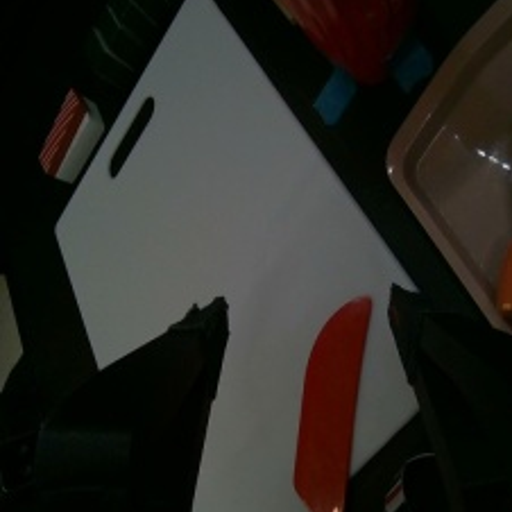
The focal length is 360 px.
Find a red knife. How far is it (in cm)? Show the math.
Location: (334, 372)
Edges: (299, 421), (353, 428)
Size in the image = √((353 − 299)² + (428 − 421)²) = 54 px
Actual size ≈ 4.3 cm
Depth = focal length × actual size / size in the image = 360 × 4.3 / 54 = 28.7 cm
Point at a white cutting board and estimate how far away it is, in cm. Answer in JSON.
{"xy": [225, 191], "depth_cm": 35.8}
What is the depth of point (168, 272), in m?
0.383
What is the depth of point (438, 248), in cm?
25.9
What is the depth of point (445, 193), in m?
0.260
